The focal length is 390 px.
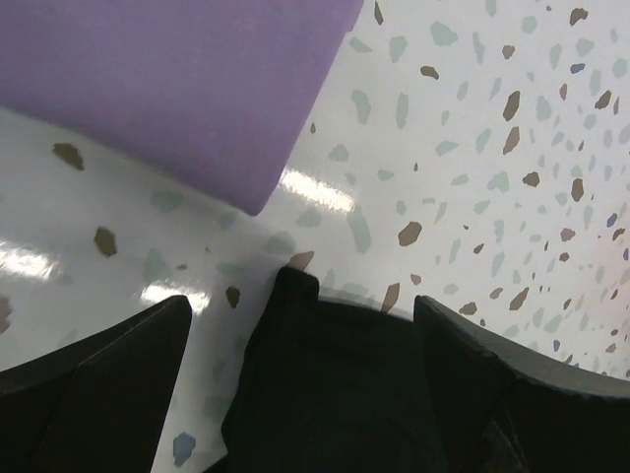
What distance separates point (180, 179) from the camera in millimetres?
149

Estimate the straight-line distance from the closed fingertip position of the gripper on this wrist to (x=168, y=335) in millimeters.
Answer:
48

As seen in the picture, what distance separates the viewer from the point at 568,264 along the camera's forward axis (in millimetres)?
335

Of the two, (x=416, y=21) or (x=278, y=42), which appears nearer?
(x=278, y=42)

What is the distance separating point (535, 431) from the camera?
0.216ft

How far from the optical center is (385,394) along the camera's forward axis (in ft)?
0.847

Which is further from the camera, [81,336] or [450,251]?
[450,251]

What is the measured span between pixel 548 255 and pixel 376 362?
0.183m

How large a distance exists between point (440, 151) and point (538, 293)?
0.575ft

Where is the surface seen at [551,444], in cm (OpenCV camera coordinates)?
(3.8, 3.4, 6.2)

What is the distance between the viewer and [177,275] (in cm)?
18.4

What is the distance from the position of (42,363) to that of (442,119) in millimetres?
223

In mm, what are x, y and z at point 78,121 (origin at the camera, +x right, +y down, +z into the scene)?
(-80, -39, 124)

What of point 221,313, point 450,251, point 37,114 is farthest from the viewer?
point 450,251

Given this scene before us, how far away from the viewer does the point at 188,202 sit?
0.582 ft

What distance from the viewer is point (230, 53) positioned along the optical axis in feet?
0.455

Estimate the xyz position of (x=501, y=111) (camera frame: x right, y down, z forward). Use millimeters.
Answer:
(119, -84, 251)

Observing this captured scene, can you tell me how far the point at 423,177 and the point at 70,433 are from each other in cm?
21.0

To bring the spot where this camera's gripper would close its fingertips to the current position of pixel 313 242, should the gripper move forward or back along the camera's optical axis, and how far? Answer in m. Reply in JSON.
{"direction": "forward", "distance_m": 0.065}

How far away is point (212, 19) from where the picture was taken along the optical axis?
5.25 inches

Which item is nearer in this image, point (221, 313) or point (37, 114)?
point (37, 114)

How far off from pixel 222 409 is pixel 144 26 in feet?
0.619

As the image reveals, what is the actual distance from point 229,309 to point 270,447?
91mm

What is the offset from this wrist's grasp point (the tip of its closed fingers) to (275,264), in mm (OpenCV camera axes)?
(-17, -11, 58)

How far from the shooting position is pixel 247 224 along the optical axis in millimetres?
193

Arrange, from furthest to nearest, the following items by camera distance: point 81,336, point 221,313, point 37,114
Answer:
point 221,313 → point 81,336 → point 37,114

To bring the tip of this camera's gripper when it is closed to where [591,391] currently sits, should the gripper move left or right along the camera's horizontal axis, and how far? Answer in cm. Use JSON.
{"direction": "right", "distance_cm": 4.9}
